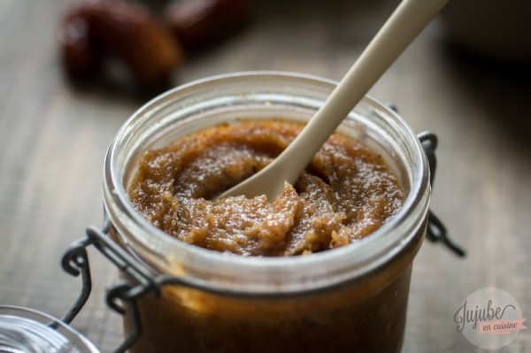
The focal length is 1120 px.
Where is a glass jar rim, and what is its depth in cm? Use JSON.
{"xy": [263, 267], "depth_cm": 27.2}
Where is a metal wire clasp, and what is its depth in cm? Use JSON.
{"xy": [433, 219], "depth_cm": 34.5}
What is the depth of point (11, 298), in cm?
36.8
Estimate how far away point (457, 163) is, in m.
0.43
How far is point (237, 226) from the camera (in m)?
0.30
